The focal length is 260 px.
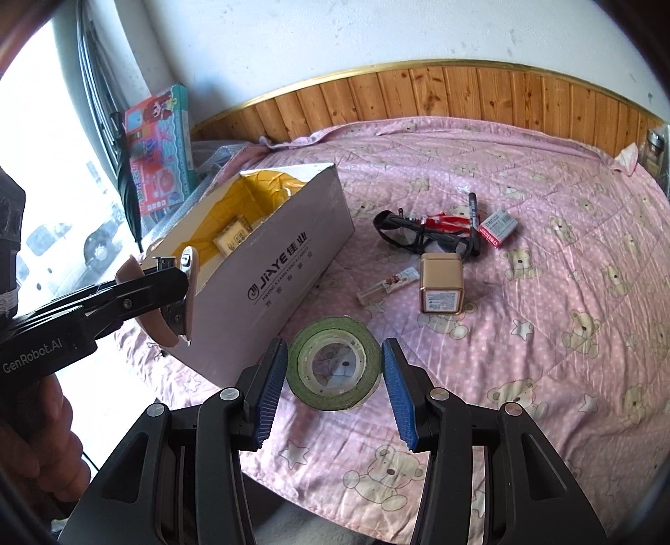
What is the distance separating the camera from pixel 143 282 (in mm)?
104

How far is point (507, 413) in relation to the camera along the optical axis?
6.0cm

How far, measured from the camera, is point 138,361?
349 millimetres

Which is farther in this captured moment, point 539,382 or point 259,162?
point 259,162

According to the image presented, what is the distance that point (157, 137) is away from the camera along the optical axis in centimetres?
70.2

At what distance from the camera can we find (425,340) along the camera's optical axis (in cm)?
25.4

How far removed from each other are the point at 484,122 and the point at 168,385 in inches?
34.94

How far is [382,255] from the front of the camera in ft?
1.169

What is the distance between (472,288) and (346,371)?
229 mm

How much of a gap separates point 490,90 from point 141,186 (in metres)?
1.209

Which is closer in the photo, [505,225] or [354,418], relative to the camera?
[354,418]

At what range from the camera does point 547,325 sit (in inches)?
8.18

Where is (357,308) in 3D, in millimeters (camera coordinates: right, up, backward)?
(31, -36, -306)

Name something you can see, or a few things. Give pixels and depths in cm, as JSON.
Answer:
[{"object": "small sachet", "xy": [390, 285], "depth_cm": 31.2}, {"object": "marker", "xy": [473, 214], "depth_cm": 33.4}, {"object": "green tape roll", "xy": [335, 365], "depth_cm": 11.8}, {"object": "gold tin", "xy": [442, 285], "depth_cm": 24.1}, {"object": "red-and-white packet", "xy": [498, 227], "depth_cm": 29.8}]

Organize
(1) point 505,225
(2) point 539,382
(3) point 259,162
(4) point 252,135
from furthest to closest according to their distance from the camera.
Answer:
(4) point 252,135 → (3) point 259,162 → (1) point 505,225 → (2) point 539,382

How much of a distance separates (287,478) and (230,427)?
0.620 ft

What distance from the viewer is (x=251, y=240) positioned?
0.250 metres

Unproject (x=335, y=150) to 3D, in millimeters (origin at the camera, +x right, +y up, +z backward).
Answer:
(9, 358, -666)
